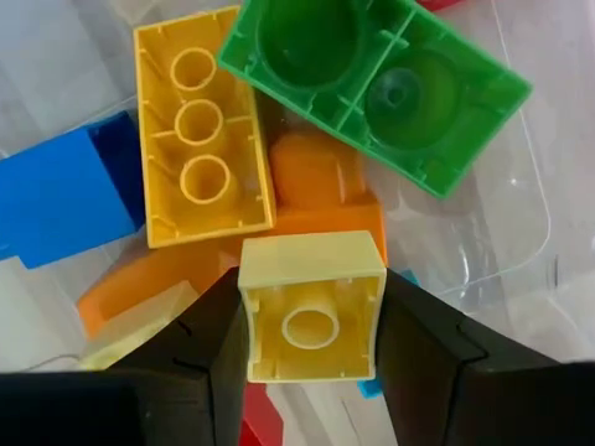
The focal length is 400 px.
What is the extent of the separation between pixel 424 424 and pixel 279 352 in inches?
1.32

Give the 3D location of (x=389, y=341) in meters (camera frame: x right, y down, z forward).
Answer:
(0.019, 0.025, 0.085)

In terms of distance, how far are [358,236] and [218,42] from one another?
62 mm

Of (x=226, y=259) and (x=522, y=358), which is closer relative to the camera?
(x=522, y=358)

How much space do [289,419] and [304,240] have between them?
4.63 inches

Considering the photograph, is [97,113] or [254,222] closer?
[254,222]

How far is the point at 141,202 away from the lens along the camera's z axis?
11.4cm

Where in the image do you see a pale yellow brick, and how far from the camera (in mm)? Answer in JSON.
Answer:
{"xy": [311, 305], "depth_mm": 85}

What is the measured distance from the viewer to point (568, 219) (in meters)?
0.146

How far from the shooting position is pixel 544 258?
0.495ft

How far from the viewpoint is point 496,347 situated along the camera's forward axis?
66mm

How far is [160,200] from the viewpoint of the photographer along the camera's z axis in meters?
0.104

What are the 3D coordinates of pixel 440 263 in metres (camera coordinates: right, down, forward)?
(0.052, 0.015, 0.151)

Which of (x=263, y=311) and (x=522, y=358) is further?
(x=263, y=311)

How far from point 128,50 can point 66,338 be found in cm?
11.8

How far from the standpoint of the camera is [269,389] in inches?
6.84

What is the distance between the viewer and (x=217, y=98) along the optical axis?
0.106 meters

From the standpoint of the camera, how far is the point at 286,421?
0.590ft
